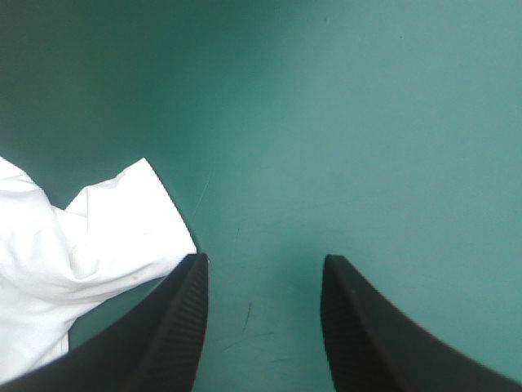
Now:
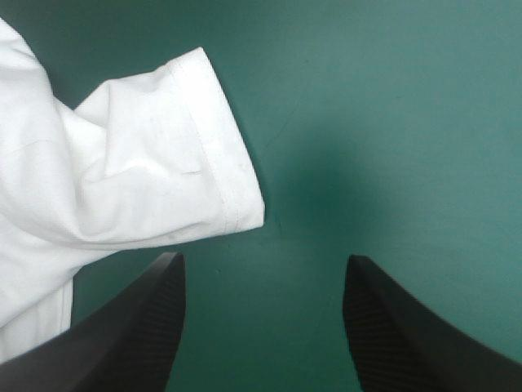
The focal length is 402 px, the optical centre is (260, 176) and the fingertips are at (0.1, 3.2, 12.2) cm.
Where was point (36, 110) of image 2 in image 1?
[39, 212]
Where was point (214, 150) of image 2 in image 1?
[157, 218]
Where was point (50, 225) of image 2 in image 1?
[54, 279]
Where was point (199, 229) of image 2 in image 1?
[153, 269]
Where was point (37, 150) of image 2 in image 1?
[41, 235]
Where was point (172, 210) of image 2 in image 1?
[133, 257]
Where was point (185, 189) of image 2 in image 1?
[141, 243]
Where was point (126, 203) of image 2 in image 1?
[102, 257]
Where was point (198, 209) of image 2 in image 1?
[150, 255]
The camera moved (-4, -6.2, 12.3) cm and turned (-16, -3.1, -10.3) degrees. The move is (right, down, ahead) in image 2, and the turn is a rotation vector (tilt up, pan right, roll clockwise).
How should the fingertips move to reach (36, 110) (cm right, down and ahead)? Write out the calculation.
In image 1: (39, 212)
Lens distortion: small
Corrected for the turn = (39, 212) rotated by (16, 3.1, 10.3) degrees = (68, 61)
Parallax in y = 61 - 110 = -49 px
Pixels from centre = 61 - 176 = -115 px
Depth = (focal length * move down - pixels from centre * move ahead) / parallax = (402 * (-6.2) - (-115) * 12.3) / (-49) = (-2492.4 - (-1414.5)) / (-49) = -1077.9 / (-49) = 22.0 cm
Right of the camera ~ -12.1 cm
Down from the camera ~ -3.6 cm
Offset = (right, down, depth) - fingertips = (-12.1, -3.6, 22.0) - (0.1, 3.2, 12.2) = (-12.2, -6.8, 9.8) cm
Would closing now pinch that exact spot? no
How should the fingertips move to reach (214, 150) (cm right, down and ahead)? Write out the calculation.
In image 1: (157, 218)
Lens distortion: small
Corrected for the turn = (157, 218) rotated by (16, 3.1, 10.3) degrees = (183, 88)
Parallax in y = 88 - 150 = -62 px
Pixels from centre = 88 - 176 = -88 px
Depth = (focal length * move down - pixels from centre * move ahead) / parallax = (402 * (-6.2) - (-88) * 12.3) / (-62) = (-2492.4 - (-1082.4)) / (-62) = -1410 / (-62) = 22.7 cm
Right of the camera = (x - centre x) * depth / focal length = (214 - 260) * 22.7 / 402 = -2.6 cm
Down from the camera = (y - centre y) * depth / focal length = (150 - 176) * 22.7 / 402 = -1.5 cm
Offset = (right, down, depth) - fingertips = (-2.6, -1.5, 22.7) - (0.1, 3.2, 12.2) = (-2.7, -4.7, 10.5) cm
Would closing now pinch that exact spot? no
